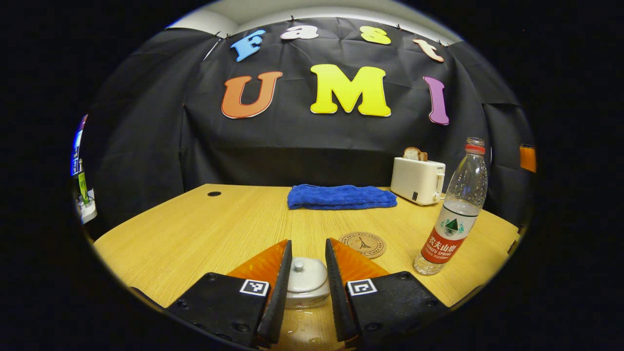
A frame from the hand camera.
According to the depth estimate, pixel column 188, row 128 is 23.6 in from the camera.
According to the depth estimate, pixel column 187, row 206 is 14.1 in from the camera.
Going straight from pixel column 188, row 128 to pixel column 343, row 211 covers 33.5 in.
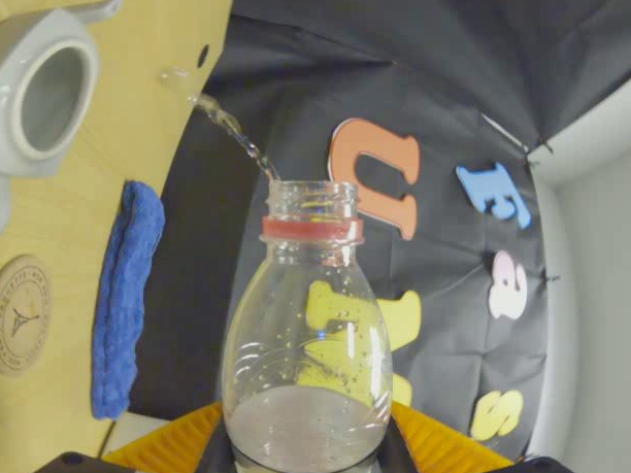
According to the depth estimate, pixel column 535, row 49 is 35.3 in from the camera.
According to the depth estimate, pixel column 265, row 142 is 29.4 in from the camera.
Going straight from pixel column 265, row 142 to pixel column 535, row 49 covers 46.9 in.
